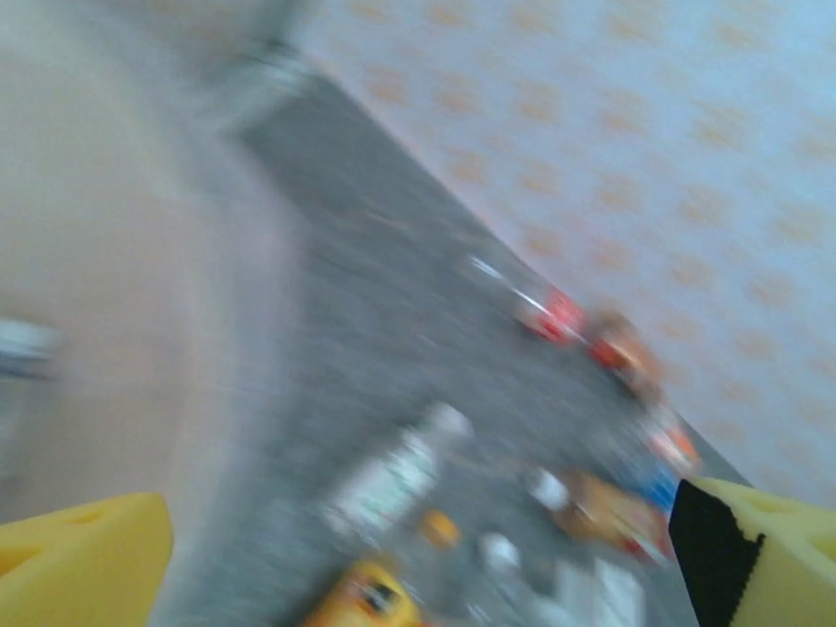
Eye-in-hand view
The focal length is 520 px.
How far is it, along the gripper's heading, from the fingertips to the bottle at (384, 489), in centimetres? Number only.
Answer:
24
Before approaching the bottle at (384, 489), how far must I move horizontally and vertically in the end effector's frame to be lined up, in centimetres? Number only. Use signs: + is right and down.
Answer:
[-3, 24]
